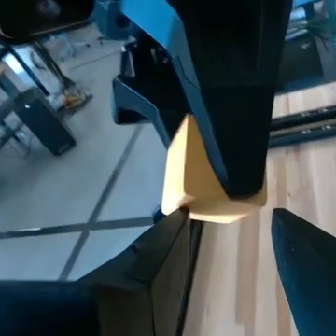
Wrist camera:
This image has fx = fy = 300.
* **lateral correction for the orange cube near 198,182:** left
